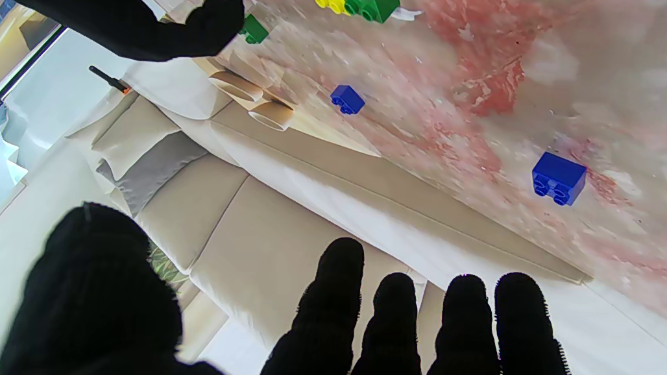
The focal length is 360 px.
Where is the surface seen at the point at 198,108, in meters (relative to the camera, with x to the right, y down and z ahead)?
(-0.300, -0.177, 0.828)

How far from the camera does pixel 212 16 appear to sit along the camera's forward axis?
11.97 inches

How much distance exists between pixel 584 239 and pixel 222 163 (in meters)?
0.66

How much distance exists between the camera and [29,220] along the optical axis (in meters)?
0.90

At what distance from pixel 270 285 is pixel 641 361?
1.691ft

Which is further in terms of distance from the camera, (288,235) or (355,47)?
(288,235)

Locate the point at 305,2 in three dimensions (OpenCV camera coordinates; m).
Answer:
(-0.023, -0.158, 0.311)

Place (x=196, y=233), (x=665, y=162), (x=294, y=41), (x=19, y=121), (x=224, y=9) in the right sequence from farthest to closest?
(x=19, y=121)
(x=196, y=233)
(x=294, y=41)
(x=224, y=9)
(x=665, y=162)

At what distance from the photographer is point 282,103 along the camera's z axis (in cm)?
71.7

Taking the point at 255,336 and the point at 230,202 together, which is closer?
the point at 255,336

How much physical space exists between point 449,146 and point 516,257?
0.647 ft

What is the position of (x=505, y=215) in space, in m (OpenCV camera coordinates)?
(0.211, 0.034, 0.417)

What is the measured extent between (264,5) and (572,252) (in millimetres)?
425

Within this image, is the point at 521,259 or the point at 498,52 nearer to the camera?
the point at 498,52

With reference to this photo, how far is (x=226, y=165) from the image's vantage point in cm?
76.8

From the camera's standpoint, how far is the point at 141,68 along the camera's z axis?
96.1 cm

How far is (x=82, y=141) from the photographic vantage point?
93.0cm

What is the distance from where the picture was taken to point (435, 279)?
47.7 cm

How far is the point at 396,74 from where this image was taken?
12.18 inches

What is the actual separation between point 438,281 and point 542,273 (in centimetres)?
13.1

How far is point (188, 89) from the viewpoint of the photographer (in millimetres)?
879

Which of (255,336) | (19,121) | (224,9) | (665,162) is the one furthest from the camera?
(19,121)

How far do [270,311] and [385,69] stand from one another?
17.47 inches
